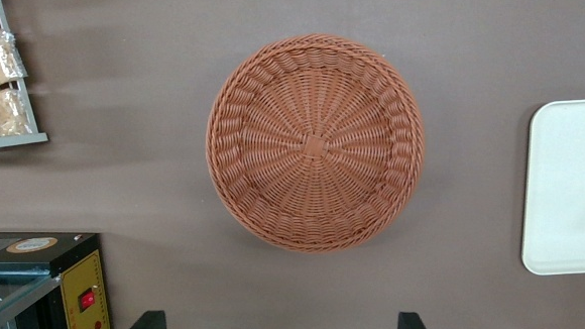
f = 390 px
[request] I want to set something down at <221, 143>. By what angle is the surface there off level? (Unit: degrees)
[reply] 56°
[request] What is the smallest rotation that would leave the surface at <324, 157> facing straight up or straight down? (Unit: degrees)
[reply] 1°
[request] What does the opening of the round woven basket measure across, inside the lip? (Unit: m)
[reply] 0.275 metres
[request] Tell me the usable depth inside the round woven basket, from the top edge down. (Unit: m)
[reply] 0.047 metres
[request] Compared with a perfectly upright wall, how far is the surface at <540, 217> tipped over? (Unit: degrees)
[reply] 90°
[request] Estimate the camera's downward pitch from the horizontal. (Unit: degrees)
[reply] 79°
